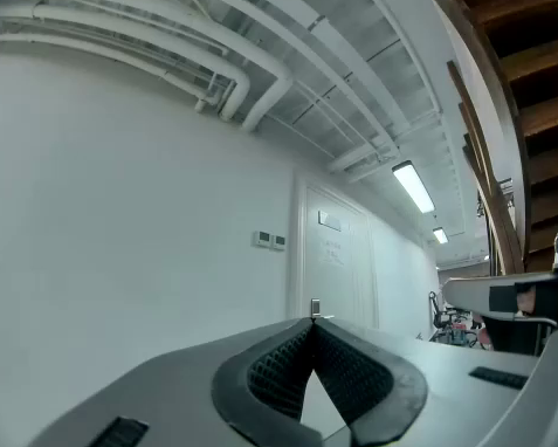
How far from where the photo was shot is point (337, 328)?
0.276 feet

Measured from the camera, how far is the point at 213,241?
0.908m

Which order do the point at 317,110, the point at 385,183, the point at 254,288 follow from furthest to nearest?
the point at 385,183
the point at 317,110
the point at 254,288

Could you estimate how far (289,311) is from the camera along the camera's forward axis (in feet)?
3.376

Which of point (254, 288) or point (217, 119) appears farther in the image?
point (217, 119)

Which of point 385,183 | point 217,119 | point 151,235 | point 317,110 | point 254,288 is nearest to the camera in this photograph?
point 151,235

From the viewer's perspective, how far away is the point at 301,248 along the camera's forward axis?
1225 mm

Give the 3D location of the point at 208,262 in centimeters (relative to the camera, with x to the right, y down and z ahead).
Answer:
(-35.3, 19.1, 86.3)

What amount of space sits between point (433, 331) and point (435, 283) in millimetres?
1517

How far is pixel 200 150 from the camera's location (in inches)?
39.32

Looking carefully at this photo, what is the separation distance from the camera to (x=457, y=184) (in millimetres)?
1684

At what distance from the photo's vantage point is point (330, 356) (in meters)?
0.077

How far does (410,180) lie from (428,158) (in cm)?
51.2

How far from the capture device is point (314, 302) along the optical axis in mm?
1159

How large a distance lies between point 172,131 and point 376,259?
2219 millimetres

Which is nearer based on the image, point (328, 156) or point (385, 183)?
point (328, 156)

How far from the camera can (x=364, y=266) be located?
1681 millimetres

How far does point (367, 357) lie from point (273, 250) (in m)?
1.051

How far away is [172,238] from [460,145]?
2.365m

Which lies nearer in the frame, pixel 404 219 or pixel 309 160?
pixel 309 160

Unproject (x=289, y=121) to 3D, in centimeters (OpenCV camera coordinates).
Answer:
(7.1, -93.4, 150.2)

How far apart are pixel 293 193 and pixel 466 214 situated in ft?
11.680

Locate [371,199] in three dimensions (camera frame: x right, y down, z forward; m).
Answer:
(1.283, -0.354, 2.252)
